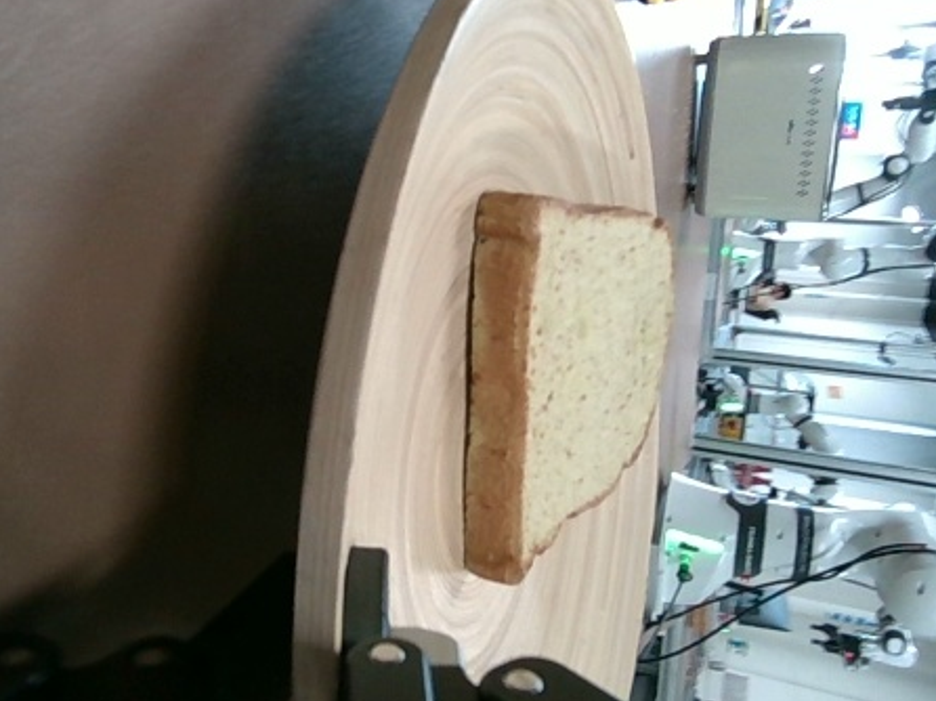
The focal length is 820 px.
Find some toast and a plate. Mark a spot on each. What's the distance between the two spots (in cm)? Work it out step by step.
Toast: at (565, 372), depth ≈ 25.2 cm
Plate: at (420, 334), depth ≈ 20.7 cm
Gap across the image ≈ 4.9 cm
Depth gap = 25.2 - 20.7 = 4.5 cm
Distance = sqrt(gap across the image^2 + depth gap^2) = sqrt(4.9^2 + 4.5^2) = 6.7 cm
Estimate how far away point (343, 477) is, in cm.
12.7
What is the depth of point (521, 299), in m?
0.23
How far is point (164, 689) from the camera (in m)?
0.11
